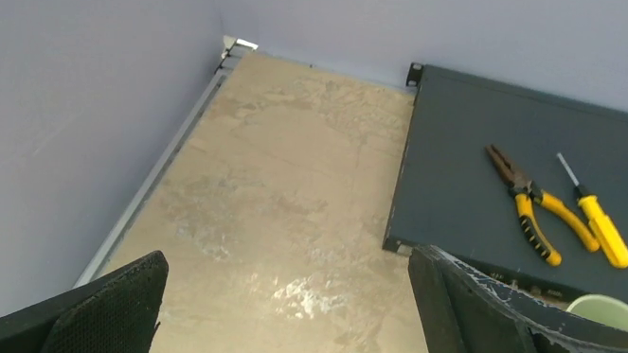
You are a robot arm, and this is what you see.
How should I move, left or right, to get my gripper in line with the screwdriver @ (613, 246)?
right
My fingers vs the yellow-handled pliers @ (524, 189): how far apart, left to right (centimetres)? A rough figure will do. Use signs: + is left.
-25
